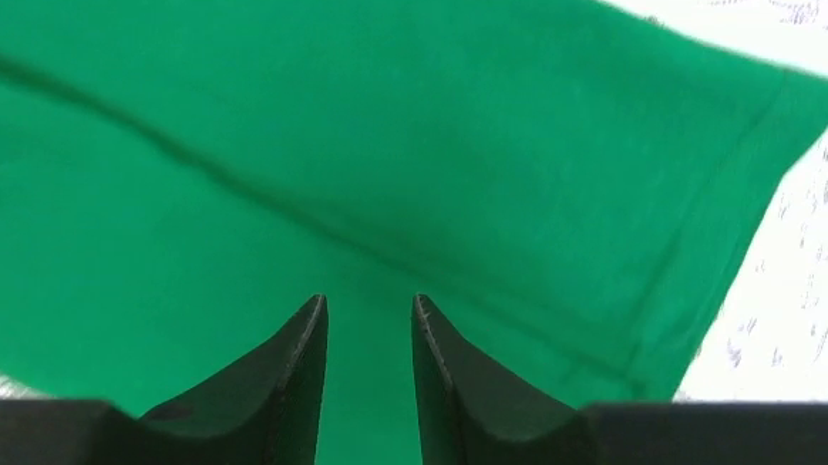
How far does the TCP still need to travel forward to reach the level of the green cloth at 209,107?
(A) 2.2 centimeters (B) 9.7 centimeters (C) 4.6 centimeters (D) 1.1 centimeters
B
Side of the green cloth at 209,107 with respect to the end effector: left or right?
(A) right (B) left
B
